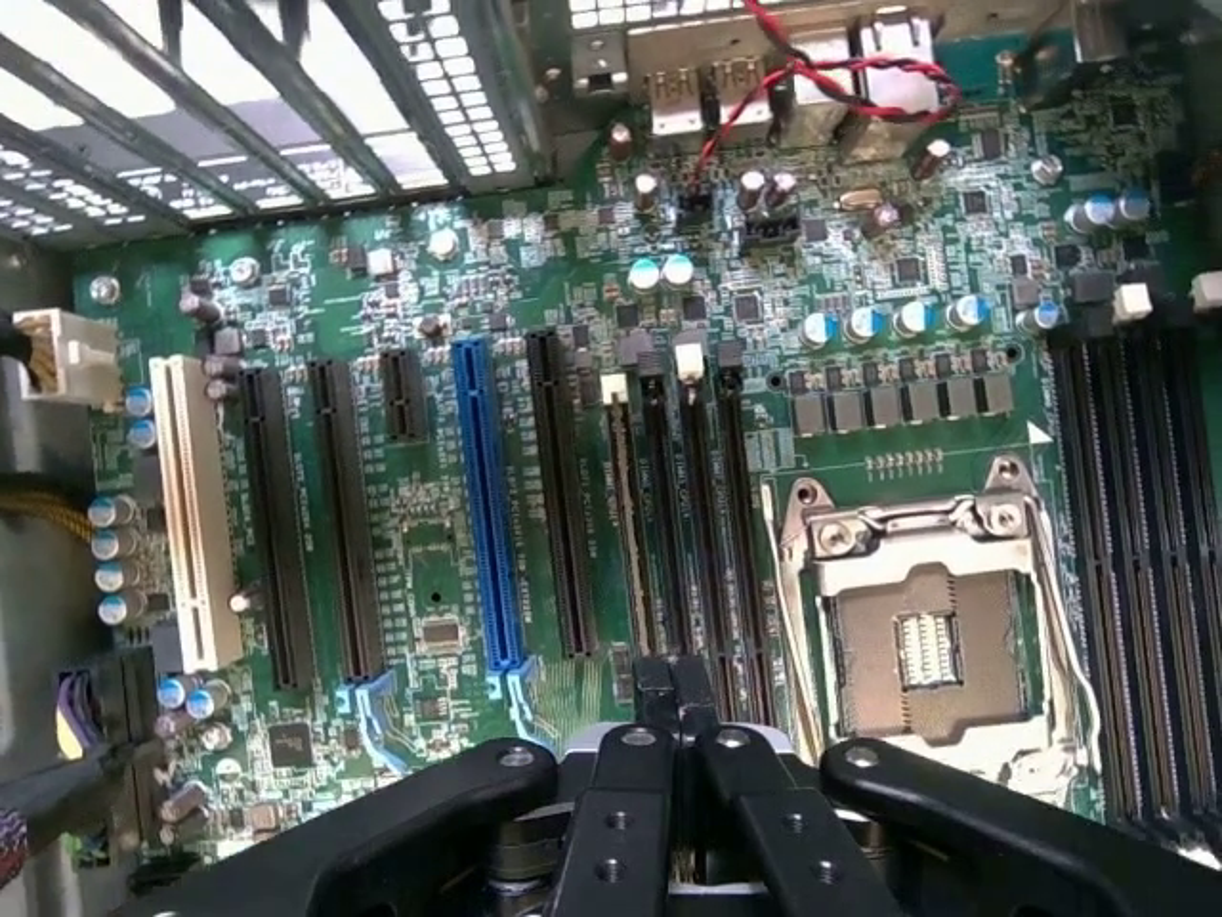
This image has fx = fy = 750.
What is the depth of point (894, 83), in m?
0.18
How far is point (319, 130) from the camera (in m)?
0.17
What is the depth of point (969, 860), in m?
0.09
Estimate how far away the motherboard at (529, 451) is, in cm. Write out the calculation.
Actual size ≈ 27.4 cm
Opposite edges: (98, 470), (1059, 428)
Apparent size = √((1059 - 98)² + (470 - 428)²) = 962 px
Depth = focal length · actual size / apparent size = 750 · 27.4 / 962 = 21.4 cm
